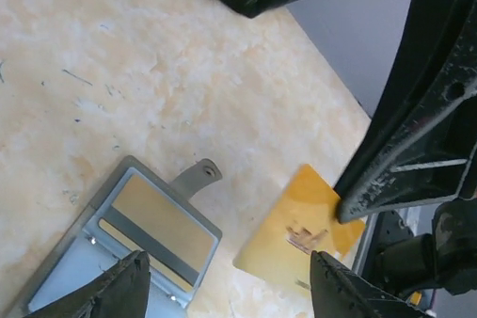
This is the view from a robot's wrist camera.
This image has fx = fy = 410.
the depth move for the grey strip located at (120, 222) to reach the gold card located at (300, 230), relative to the camera, is closer
If the grey strip were picked up and set down at the gold card, it would have traveled across the image to the right.
